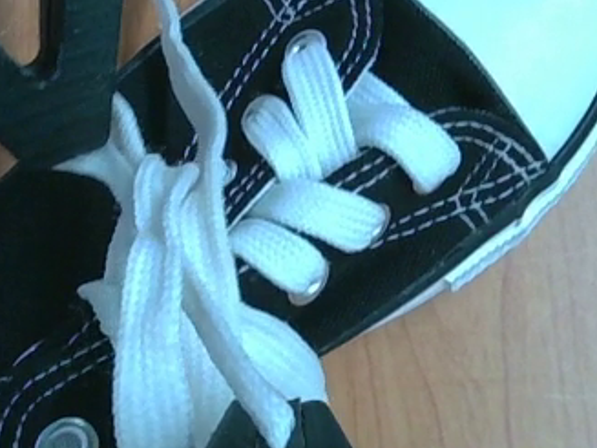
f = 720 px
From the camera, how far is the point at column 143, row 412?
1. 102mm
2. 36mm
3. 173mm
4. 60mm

1

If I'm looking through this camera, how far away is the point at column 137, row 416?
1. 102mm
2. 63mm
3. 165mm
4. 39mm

1

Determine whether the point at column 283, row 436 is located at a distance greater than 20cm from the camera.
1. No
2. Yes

1

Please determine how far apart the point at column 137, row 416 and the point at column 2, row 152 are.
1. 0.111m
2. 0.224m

1

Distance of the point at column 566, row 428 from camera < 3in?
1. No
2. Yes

1

